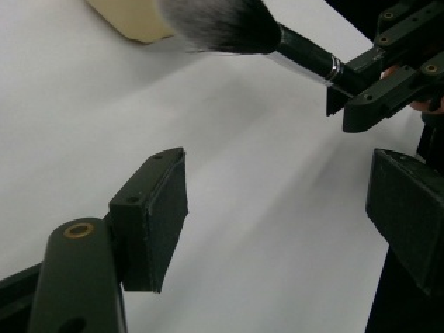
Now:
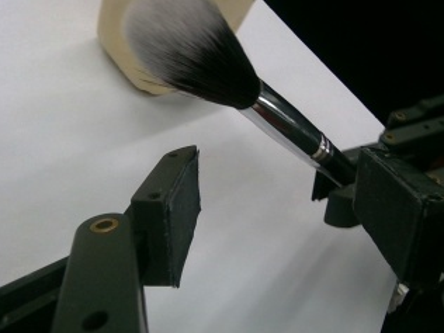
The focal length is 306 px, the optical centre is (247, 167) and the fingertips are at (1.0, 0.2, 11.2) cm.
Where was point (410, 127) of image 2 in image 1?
[400, 24]
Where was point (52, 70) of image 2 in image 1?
[39, 30]
